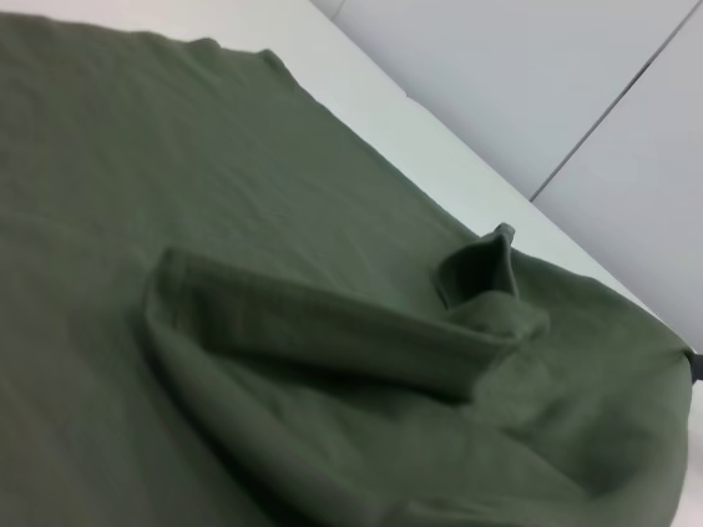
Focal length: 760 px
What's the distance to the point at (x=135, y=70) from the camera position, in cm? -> Around 51.9 cm
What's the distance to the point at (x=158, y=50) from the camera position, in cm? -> Around 56.1 cm
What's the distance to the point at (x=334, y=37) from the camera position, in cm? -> Around 99.7 cm
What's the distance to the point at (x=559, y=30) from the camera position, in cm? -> Around 95.8 cm
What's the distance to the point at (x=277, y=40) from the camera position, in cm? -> Around 79.8 cm
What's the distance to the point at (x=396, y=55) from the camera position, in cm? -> Around 106.4 cm
